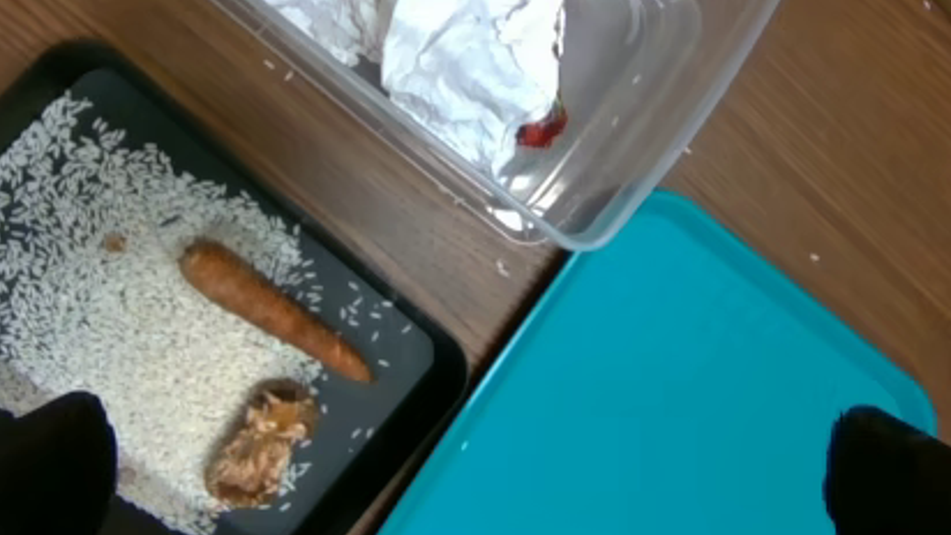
left or right from the gripper to the bare teal tray near (626, 464):
right
wrist frame vert delta from the tool axis to the bare teal tray near (626, 464) (inches):
down by 11.8
